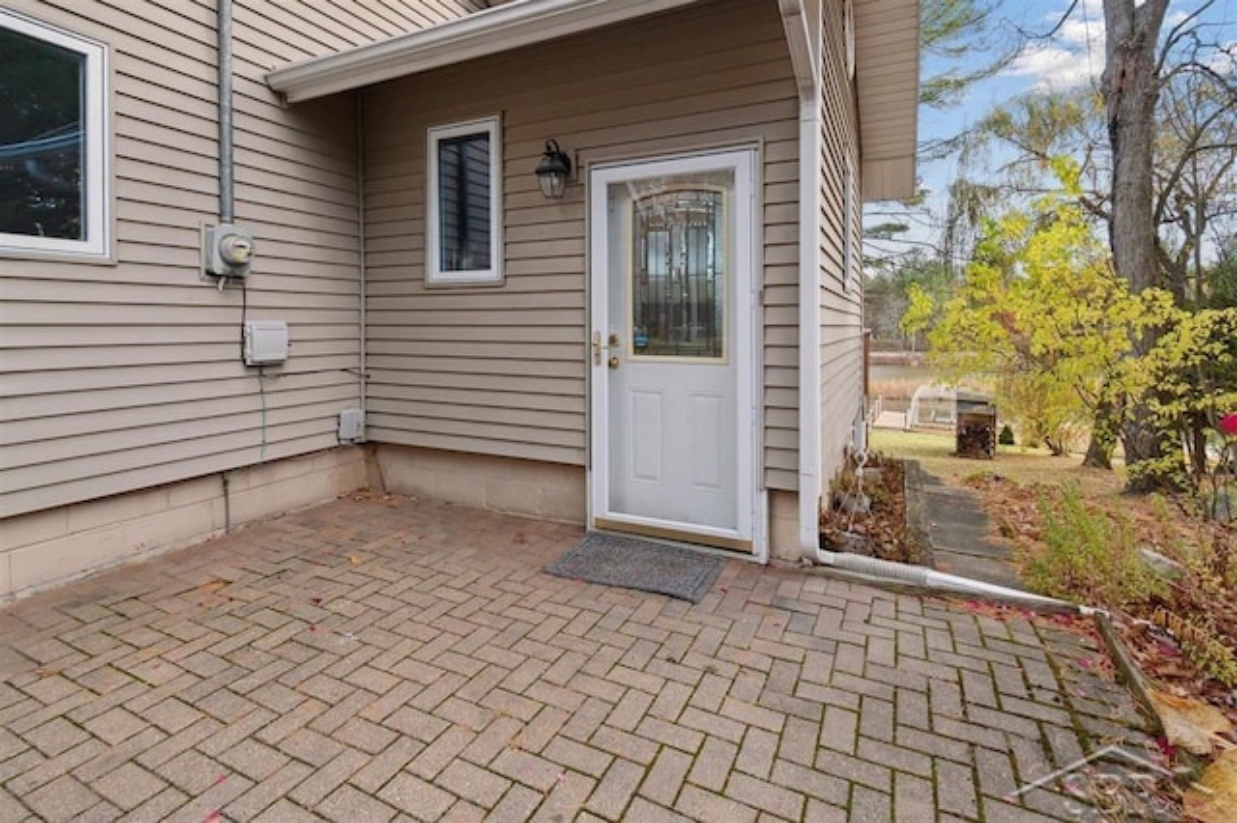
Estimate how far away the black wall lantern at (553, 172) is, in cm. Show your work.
Edges: (563, 149), (545, 197)
Actual size ≈ 30.7 cm
Size in pixels = √((563 − 545)² + (197 − 149)²) = 51 px
Focal length ≈ 670 px
Depth = focal length × actual size ÷ size in pixels = 670 × 30.7 ÷ 51 = 403.3 cm
